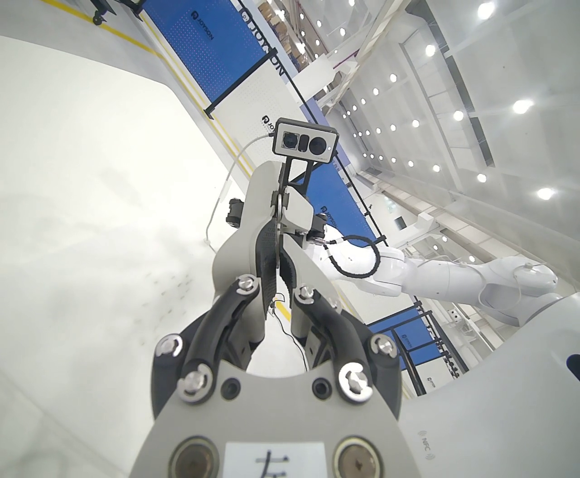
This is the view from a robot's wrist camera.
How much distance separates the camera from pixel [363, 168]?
Roughly 9.188 metres from the viewpoint.

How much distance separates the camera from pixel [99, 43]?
Roughly 1.560 metres from the viewpoint.

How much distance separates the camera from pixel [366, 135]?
Roughly 8.550 metres from the viewpoint.

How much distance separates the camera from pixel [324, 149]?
Roughly 0.226 metres from the viewpoint.

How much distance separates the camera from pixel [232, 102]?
Roughly 2.713 metres from the viewpoint.

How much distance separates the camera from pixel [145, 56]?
Roughly 2.131 metres from the viewpoint.

